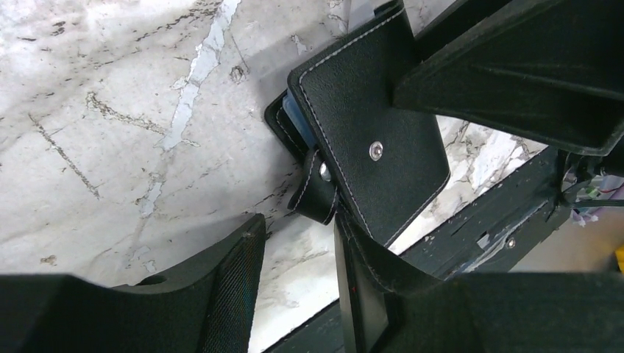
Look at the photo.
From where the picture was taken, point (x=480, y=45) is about five inches away.
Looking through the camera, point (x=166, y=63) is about four inches away.
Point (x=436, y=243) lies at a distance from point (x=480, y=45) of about seven inches.
